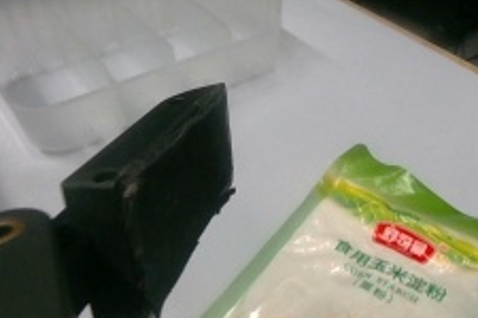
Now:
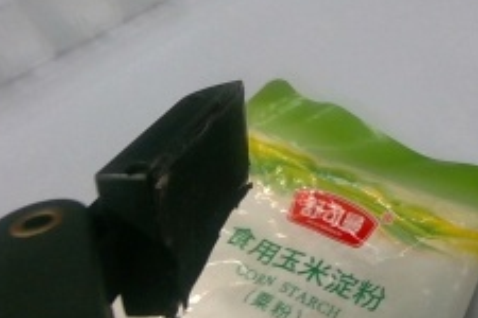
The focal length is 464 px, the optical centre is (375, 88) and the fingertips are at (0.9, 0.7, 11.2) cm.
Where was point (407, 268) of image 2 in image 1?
[460, 279]
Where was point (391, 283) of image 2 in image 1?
[450, 286]
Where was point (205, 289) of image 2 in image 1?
[324, 275]
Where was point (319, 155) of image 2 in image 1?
[392, 201]
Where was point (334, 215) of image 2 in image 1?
[405, 241]
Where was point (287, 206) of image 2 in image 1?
[372, 231]
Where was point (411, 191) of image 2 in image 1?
[457, 232]
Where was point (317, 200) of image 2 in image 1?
[393, 230]
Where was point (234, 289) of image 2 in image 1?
[345, 278]
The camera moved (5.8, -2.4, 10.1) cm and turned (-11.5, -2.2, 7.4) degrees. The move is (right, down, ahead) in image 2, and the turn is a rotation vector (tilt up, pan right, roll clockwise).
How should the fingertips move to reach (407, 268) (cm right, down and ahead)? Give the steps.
In image 1: (460, 279)
Lens distortion: small
With the camera's turn undone = (460, 279) rotated by (11.5, 2.2, -7.4) degrees = (490, 166)
Shift in y = 166 - 268 = -102 px
Pixels from centre = 166 - 88 = 78 px
Depth = (focal length * move down - pixels from centre * move ahead) / shift = (464 * (-2.4) - 78 * 10.1) / (-102) = (-1113.6 - 787.8) / (-102) = -1901.4 / (-102) = 18.6 cm
Right of the camera = (x - centre x) * depth / focal length = (407 - 375) * 18.6 / 464 = 1.3 cm
Down from the camera = (y - centre y) * depth / focal length = (268 - 88) * 18.6 / 464 = 7.2 cm
From the fingertips = (right, down, depth) - fingertips = (1.3, 7.2, 18.6) - (0.9, 0.7, 11.2) = (0.4, 6.5, 7.4) cm
If I closed now, would that point be between the fingertips? no
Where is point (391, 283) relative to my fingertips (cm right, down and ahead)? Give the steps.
In image 1: (450, 286)
Lens distortion: small
With the camera's turn undone = (450, 286) rotated by (11.5, 2.2, -7.4) degrees = (481, 173)
Shift in y = 173 - 283 = -110 px
Pixels from centre = 173 - 88 = 85 px
Depth = (focal length * move down - pixels from centre * move ahead) / shift = (464 * (-2.4) - 85 * 10.1) / (-110) = (-1113.6 - 858.5) / (-110) = -1972.1 / (-110) = 17.9 cm
Right of the camera = (x - centre x) * depth / focal length = (391 - 375) * 17.9 / 464 = 0.6 cm
Down from the camera = (y - centre y) * depth / focal length = (283 - 88) * 17.9 / 464 = 7.5 cm
From the fingertips = (right, down, depth) - fingertips = (0.6, 7.5, 17.9) - (0.9, 0.7, 11.2) = (-0.3, 6.8, 6.7) cm
If I closed now, would that point be between the fingertips? no
